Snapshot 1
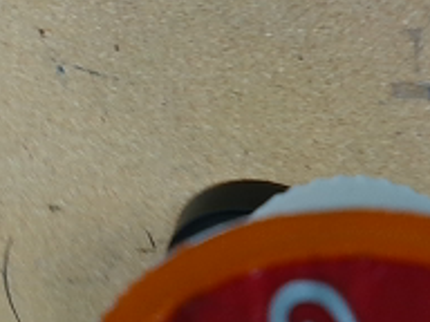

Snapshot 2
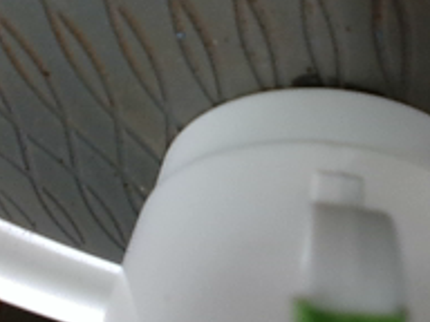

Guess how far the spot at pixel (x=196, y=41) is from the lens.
10.4 cm

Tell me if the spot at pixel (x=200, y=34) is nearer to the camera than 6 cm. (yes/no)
no

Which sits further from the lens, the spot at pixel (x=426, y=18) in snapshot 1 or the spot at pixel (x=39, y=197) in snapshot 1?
the spot at pixel (x=39, y=197) in snapshot 1

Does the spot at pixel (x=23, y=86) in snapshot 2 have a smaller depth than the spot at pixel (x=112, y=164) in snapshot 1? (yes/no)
yes

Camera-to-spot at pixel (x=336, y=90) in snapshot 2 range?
10.7 cm

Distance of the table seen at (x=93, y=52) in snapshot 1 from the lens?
42.2 cm

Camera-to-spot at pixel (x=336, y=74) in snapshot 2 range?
10.4 cm

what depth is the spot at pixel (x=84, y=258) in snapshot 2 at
16.3 cm

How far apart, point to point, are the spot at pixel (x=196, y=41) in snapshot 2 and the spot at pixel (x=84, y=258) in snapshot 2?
7.7 cm

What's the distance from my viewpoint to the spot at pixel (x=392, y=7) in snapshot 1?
36.5 cm

